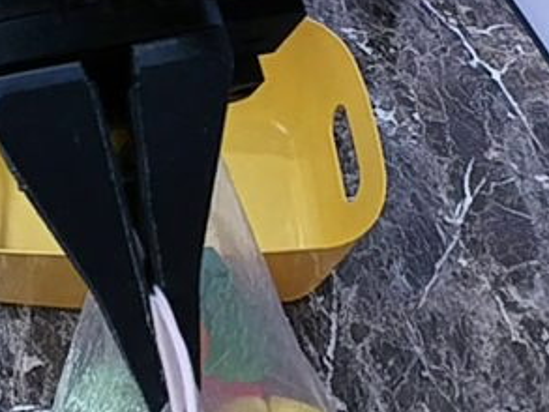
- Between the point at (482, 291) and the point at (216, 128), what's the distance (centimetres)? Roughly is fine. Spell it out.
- Forty-five centimetres.
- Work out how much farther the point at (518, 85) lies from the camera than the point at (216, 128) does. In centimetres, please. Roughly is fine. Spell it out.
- Fifty-four centimetres.
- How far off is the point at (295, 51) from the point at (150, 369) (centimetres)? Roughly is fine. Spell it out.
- Forty-one centimetres.
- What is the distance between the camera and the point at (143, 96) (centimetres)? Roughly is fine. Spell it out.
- Eleven centimetres.
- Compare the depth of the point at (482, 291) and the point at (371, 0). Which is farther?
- The point at (371, 0).
